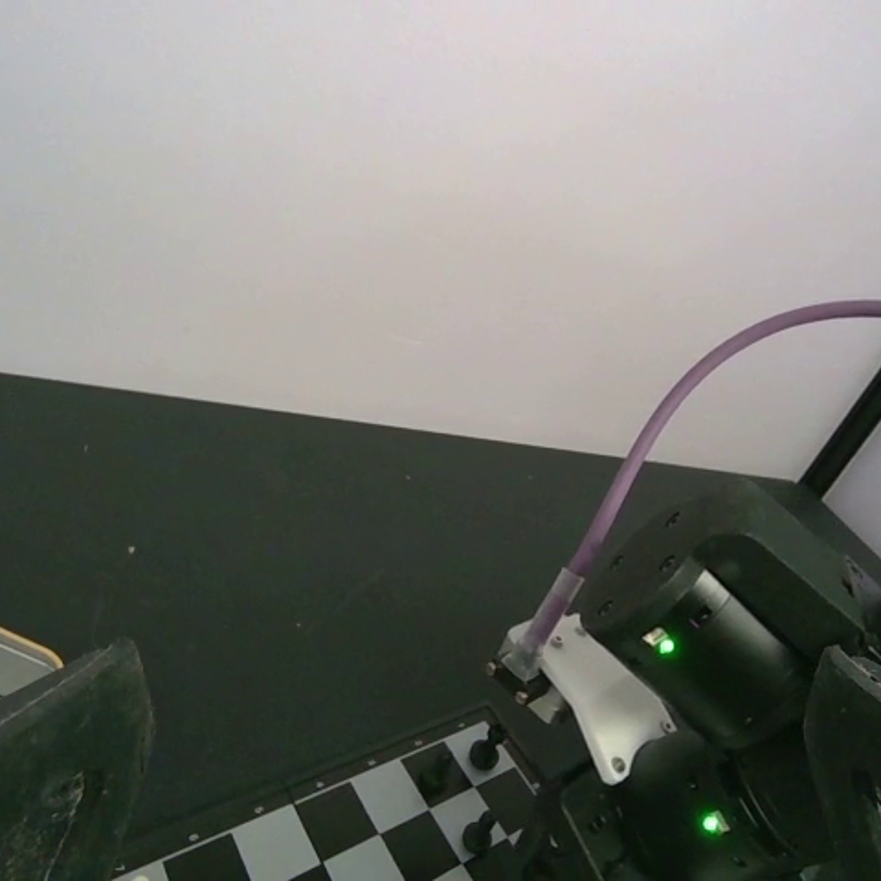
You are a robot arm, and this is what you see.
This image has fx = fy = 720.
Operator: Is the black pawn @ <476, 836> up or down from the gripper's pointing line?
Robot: Down.
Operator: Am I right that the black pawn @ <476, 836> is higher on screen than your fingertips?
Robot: No.
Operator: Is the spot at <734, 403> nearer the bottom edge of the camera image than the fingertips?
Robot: No.
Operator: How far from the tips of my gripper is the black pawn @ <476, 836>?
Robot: 12.6 in.
